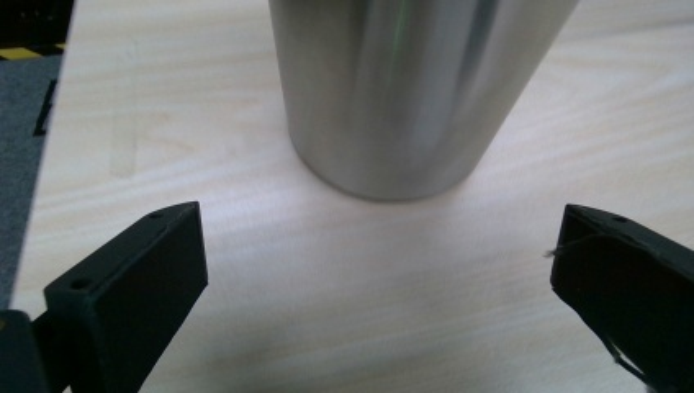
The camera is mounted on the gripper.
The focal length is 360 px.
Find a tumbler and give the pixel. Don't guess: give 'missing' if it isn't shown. (410, 90)
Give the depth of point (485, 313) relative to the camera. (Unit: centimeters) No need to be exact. 12 centimetres
